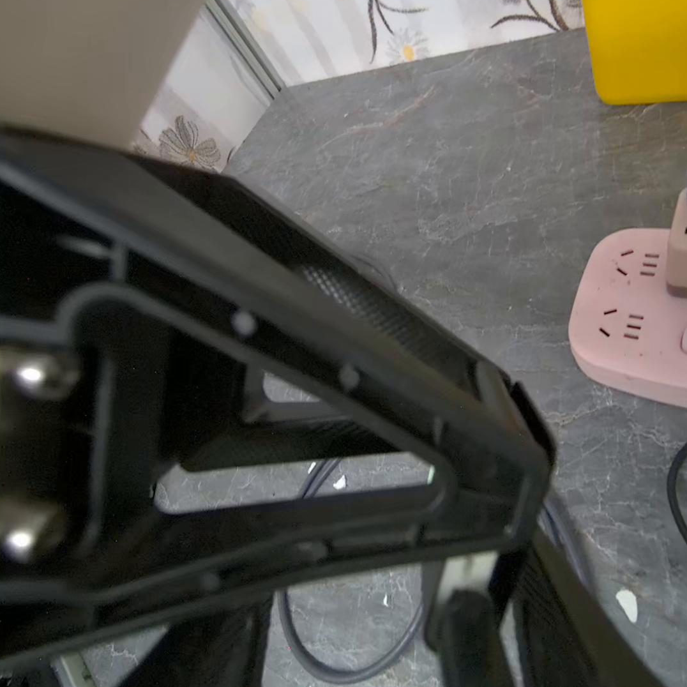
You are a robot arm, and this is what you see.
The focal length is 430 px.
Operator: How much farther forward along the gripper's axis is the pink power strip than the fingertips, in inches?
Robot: 5.4
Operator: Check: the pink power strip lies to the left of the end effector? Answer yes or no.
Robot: No
